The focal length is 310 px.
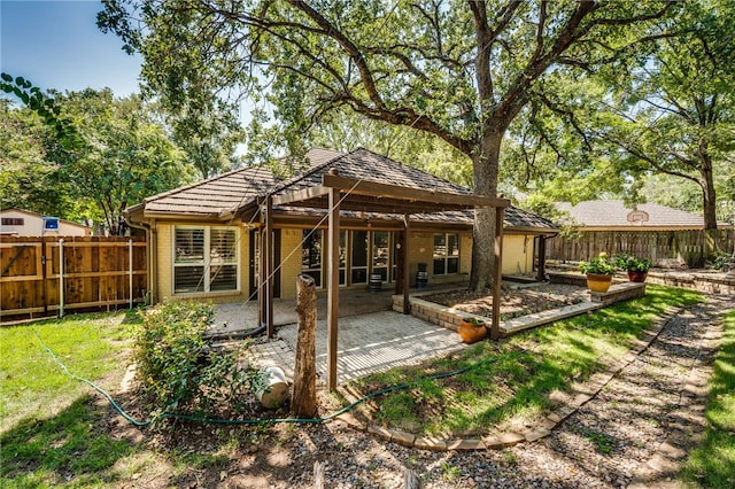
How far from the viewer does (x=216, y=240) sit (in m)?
8.95

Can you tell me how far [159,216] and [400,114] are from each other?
7070 millimetres

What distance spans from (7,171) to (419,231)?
14706mm

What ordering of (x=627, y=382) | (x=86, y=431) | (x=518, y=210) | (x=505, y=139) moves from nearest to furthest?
(x=86, y=431)
(x=627, y=382)
(x=518, y=210)
(x=505, y=139)

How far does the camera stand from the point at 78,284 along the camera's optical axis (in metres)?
7.70

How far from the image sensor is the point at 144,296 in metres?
8.41

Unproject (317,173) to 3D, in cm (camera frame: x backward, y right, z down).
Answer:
(-642, -103, -146)

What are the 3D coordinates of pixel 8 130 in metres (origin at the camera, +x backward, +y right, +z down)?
(-12.30, -14.24, -4.54)

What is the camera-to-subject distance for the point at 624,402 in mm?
4180

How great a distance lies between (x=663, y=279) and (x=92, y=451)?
58.6 ft

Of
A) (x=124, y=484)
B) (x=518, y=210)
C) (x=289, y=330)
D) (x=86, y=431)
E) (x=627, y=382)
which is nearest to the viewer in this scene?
(x=124, y=484)

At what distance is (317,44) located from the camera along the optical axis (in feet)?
28.6

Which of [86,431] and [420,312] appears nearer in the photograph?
[86,431]

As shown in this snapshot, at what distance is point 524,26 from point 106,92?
87.8ft

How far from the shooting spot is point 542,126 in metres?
10.9

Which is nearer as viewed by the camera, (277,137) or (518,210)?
(277,137)

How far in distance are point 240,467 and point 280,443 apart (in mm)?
428

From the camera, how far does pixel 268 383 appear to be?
3.70 meters

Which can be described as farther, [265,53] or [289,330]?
[265,53]

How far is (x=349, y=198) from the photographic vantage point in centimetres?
603

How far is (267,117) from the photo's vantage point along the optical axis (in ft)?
26.8

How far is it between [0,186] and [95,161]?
163 inches

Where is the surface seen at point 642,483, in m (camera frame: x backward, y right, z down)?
(-2.77, 2.45, 2.14)
